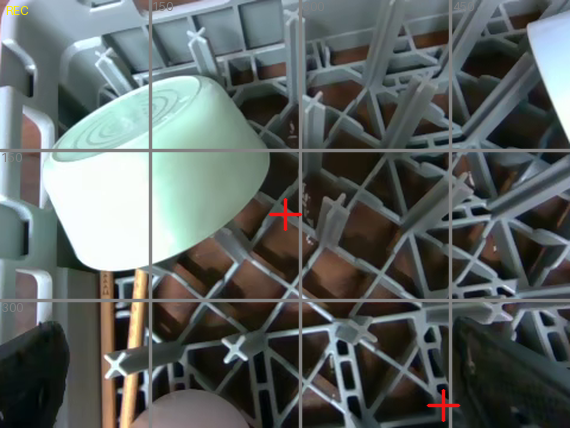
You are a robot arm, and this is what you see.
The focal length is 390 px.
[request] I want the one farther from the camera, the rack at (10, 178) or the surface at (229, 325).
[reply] surface at (229, 325)
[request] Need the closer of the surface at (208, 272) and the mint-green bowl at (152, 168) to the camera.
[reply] mint-green bowl at (152, 168)
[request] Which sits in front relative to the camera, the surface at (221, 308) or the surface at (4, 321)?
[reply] surface at (4, 321)
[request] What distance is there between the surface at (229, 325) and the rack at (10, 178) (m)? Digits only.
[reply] 0.148
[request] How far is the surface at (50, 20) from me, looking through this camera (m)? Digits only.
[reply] 0.225
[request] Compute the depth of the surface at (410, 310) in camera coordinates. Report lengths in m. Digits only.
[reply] 0.234
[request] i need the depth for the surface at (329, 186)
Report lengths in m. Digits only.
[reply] 0.260
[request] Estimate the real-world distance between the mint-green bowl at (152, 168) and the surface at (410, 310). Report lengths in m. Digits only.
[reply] 0.168
